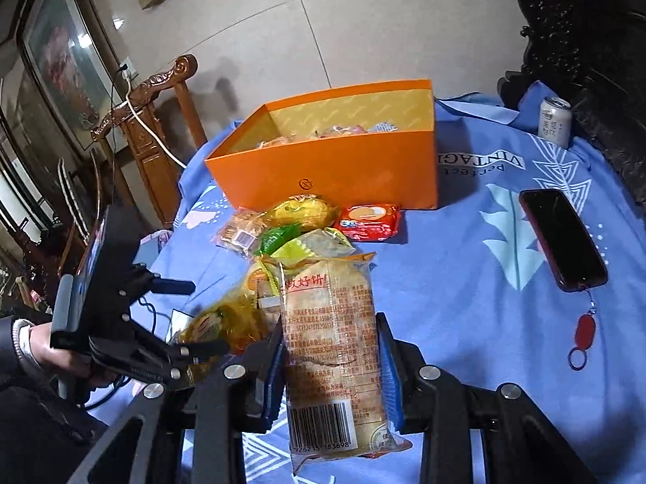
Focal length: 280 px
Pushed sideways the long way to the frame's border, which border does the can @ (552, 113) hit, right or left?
Left.
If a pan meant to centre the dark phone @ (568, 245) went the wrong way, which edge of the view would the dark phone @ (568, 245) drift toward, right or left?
Right.
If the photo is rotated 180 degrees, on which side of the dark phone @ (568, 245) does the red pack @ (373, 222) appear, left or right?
Right.
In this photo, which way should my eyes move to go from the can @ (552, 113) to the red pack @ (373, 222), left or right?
Left.
